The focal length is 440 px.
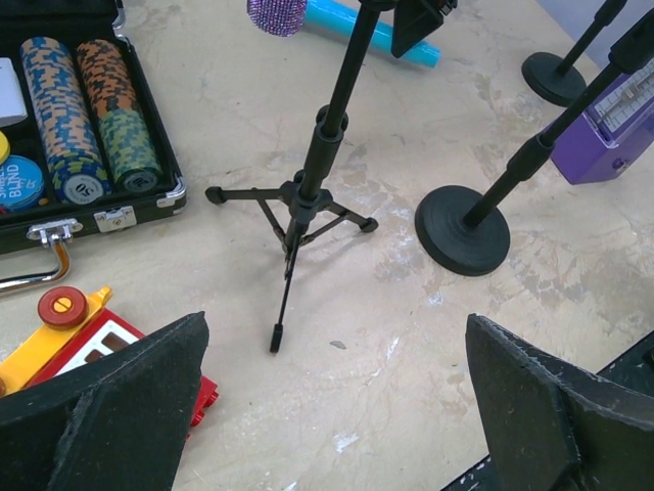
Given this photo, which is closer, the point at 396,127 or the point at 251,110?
the point at 251,110

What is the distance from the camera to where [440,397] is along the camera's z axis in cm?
38.1

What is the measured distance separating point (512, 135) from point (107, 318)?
0.528 meters

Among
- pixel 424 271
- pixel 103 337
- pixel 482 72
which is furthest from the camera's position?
pixel 482 72

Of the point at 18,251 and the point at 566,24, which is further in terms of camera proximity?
the point at 566,24

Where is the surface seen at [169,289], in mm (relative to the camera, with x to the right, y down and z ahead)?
(-131, 37, 377)

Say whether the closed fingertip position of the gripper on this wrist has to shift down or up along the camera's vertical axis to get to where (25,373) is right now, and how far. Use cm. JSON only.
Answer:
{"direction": "down", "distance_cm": 5.4}

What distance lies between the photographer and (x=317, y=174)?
0.305 meters

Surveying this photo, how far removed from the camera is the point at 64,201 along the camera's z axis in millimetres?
374

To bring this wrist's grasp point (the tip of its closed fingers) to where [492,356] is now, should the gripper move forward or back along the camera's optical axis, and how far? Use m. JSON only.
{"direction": "back", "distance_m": 0.032}

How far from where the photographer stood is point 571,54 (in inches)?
25.01

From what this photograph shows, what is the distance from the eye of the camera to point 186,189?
0.428 metres

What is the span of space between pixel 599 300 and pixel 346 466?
34.5 centimetres

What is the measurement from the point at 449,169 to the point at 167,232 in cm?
32.5

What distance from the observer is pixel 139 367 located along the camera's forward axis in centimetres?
10.1

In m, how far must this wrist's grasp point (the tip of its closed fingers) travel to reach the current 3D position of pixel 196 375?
0.047

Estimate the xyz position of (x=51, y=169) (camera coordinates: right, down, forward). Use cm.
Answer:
(-22.0, -6.1, 36.7)

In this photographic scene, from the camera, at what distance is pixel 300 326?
38.6cm

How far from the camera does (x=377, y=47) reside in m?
0.605

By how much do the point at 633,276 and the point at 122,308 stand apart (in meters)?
0.558

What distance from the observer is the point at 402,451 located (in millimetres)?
352

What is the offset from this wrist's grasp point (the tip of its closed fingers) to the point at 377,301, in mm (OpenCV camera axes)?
(45, 27, 266)

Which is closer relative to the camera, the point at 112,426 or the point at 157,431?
the point at 112,426

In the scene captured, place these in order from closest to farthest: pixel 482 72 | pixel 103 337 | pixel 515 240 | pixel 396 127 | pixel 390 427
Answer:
pixel 103 337 → pixel 390 427 → pixel 515 240 → pixel 396 127 → pixel 482 72

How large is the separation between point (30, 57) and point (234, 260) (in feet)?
0.832

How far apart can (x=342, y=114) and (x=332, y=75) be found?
325 millimetres

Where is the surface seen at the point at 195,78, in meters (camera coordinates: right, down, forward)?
(-0.146, -0.186, 0.502)
